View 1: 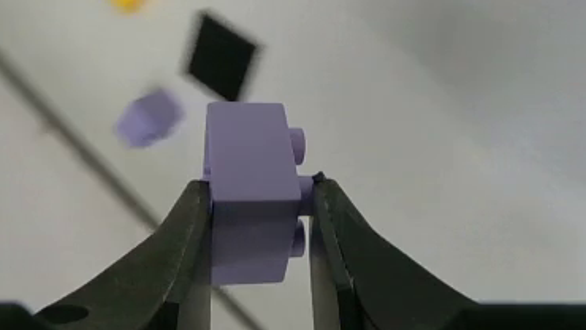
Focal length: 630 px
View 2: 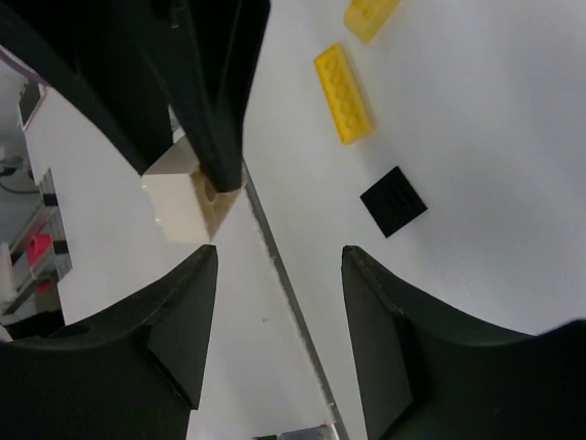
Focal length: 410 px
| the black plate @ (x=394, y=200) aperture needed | 4.6 centimeters. |
